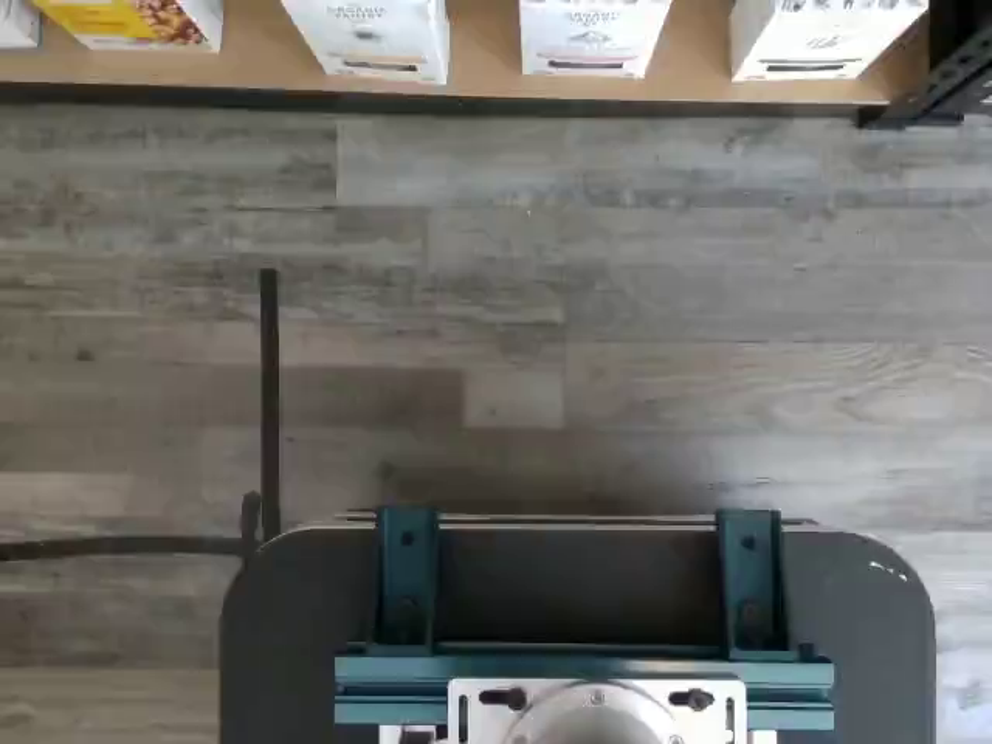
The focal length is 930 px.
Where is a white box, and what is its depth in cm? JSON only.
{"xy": [783, 39], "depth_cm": 80.2}
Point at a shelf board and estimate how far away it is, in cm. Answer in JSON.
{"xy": [264, 55], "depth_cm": 92.5}
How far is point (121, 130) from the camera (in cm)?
100.2
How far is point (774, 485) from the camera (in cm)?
98.3
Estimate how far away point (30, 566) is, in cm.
100.2
